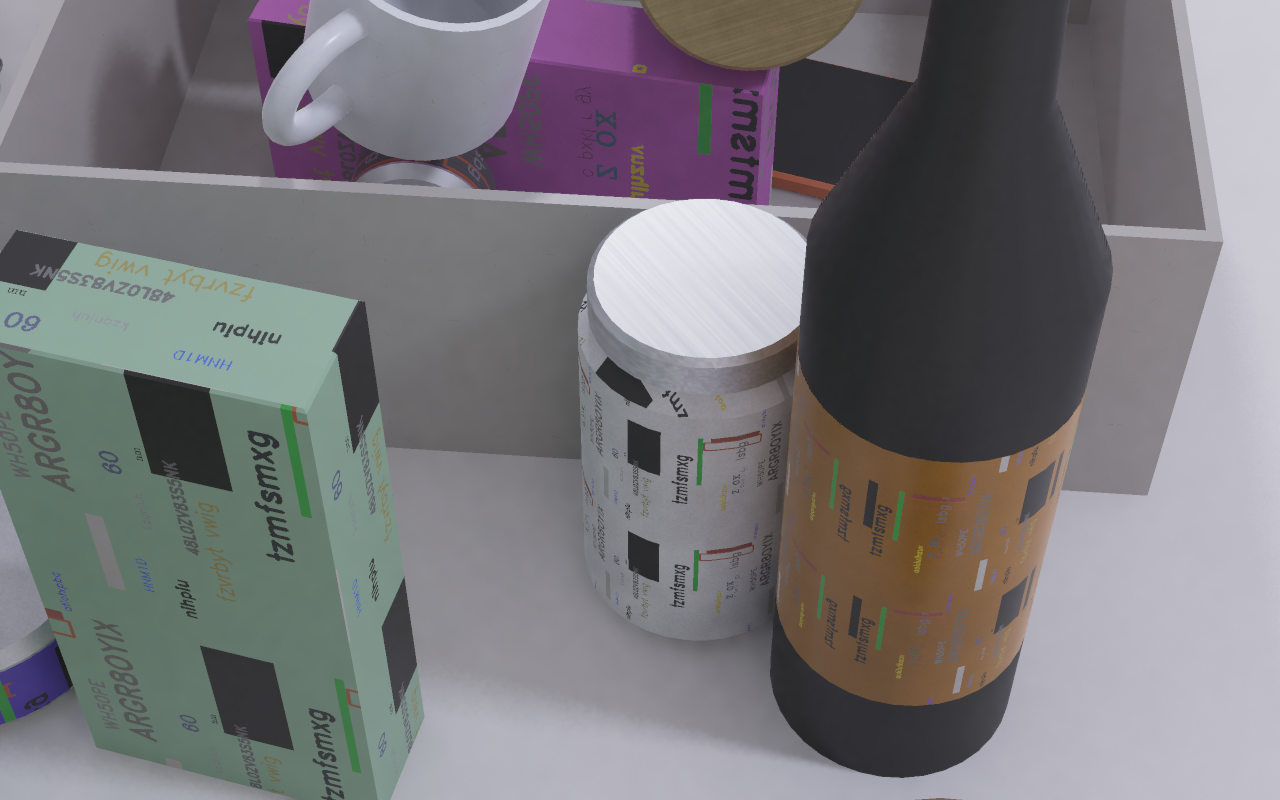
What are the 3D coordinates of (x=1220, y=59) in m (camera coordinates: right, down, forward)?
(0.244, -0.143, 0.848)

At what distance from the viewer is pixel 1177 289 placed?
0.617 metres

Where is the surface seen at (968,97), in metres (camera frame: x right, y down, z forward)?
(0.073, -0.067, 0.448)

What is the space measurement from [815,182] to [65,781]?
1.166 feet

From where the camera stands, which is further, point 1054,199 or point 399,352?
point 399,352

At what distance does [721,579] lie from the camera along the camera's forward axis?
0.620 m

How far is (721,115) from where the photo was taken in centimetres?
70.0

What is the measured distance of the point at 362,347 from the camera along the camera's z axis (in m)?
0.498

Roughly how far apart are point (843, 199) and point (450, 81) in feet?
0.620

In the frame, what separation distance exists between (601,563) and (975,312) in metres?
0.204

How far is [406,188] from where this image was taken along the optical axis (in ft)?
2.023

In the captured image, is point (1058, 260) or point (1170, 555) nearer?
point (1058, 260)

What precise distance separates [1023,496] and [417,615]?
0.222 meters

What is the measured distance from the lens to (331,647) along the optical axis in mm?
541

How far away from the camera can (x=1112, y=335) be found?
635 millimetres

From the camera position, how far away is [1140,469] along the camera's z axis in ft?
2.235

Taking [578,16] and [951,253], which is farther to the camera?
[578,16]
